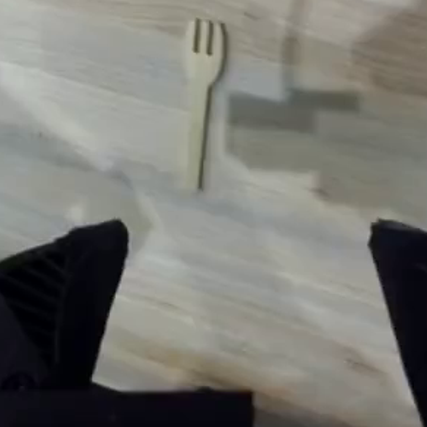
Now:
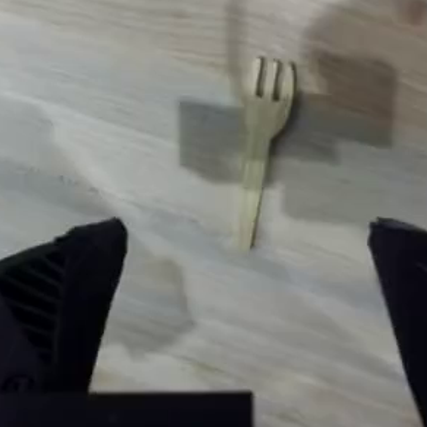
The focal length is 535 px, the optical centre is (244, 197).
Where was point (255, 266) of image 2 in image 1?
[205, 206]
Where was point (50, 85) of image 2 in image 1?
[28, 52]
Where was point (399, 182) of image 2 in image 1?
[314, 121]
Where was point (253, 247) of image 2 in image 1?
[202, 187]
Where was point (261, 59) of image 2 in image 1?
[196, 20]
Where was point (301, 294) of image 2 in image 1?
[243, 229]
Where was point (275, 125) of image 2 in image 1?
[210, 75]
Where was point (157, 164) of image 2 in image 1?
[117, 117]
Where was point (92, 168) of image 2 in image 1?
[64, 124]
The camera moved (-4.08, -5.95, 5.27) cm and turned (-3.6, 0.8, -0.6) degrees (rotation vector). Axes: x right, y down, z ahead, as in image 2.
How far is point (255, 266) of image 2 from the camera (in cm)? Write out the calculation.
Same point in image 1: (205, 206)
Lens distortion: small
Without the rotation = (205, 206) rotated by (3.6, -0.8, 0.6) degrees = (198, 172)
Parallax in y = 172 − 266 = -94 px
Pixels from centre = 172 − 197 = -25 px
Depth = (focal length × move down − pixels from centre × move ahead) / parallax = (535 × (-5.95) − (-25) × 5.27) / (-94) = (-3183.25 − (-131.75)) / (-94) = -3051.5 / (-94) = 32.5 cm
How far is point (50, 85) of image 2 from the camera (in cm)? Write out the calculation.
Same point in image 1: (28, 52)
Lens distortion: small
Without the rotation = (28, 52) rotated by (3.6, -0.8, 0.6) degrees = (17, 12)
Parallax in y = 12 − 85 = -73 px
Pixels from centre = 12 − 197 = -185 px
Depth = (focal length × move down − pixels from centre × move ahead) / parallax = (535 × (-5.95) − (-185) × 5.27) / (-73) = (-3183.25 − (-974.95)) / (-73) = -2208.3 / (-73) = 30.3 cm
